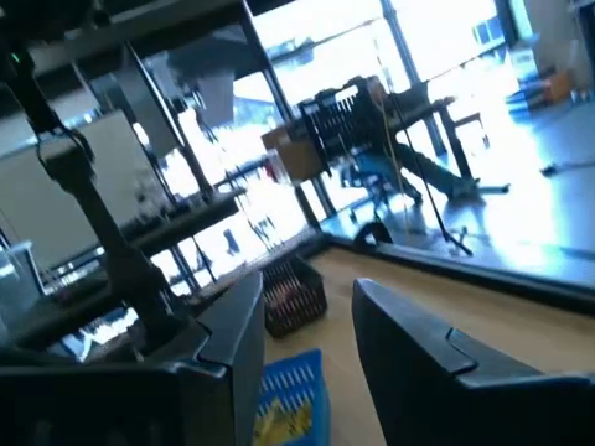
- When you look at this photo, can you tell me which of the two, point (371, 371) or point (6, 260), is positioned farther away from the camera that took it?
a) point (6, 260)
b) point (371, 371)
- a) point (6, 260)
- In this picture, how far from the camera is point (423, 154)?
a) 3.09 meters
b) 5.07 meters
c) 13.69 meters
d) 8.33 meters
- a) 3.09 meters
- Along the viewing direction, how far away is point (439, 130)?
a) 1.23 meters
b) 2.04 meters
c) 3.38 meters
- c) 3.38 meters
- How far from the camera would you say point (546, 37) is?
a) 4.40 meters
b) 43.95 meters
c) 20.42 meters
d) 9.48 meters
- a) 4.40 meters
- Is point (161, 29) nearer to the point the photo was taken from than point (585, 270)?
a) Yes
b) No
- b) No
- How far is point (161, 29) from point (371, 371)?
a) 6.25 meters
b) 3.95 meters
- b) 3.95 meters
